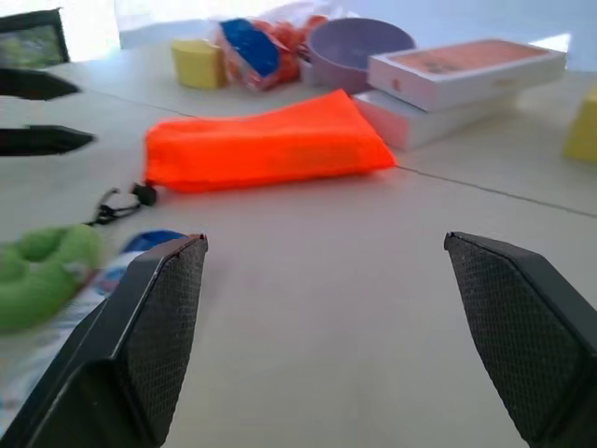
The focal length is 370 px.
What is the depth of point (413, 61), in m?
0.36
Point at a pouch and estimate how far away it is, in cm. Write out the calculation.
Position in the image: (266, 140)
Edges: (144, 156), (373, 129)
Apparent span = √((373 − 144)² + (156 − 129)²) = 231 px
True span ≈ 19.1 cm
Distance = focal length × true span ÷ apparent span = 370 × 19.1 ÷ 231 = 30.6 cm
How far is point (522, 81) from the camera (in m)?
0.40
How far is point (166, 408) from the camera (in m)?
0.07
